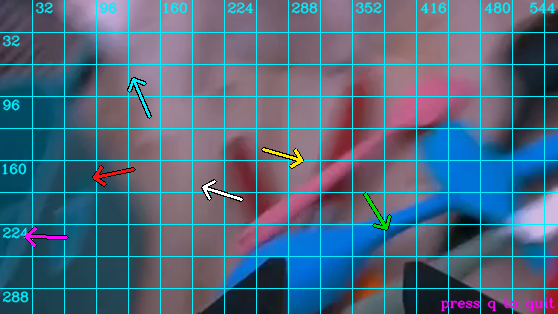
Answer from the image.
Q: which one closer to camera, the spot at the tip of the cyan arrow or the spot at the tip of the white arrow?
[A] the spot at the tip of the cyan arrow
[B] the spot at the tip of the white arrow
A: B
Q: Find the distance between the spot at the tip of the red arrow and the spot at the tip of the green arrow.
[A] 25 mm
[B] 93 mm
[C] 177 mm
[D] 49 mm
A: C
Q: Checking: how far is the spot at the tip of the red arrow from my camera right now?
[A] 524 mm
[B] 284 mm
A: B
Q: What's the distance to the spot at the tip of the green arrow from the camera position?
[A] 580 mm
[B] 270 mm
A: B
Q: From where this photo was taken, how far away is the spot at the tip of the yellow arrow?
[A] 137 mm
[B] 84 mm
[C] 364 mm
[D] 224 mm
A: C
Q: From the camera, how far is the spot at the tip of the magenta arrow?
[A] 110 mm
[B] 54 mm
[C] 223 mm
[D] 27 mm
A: C
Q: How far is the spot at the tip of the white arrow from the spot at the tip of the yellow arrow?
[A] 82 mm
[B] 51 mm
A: A
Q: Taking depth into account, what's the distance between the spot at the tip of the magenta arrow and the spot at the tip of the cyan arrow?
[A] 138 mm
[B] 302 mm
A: B
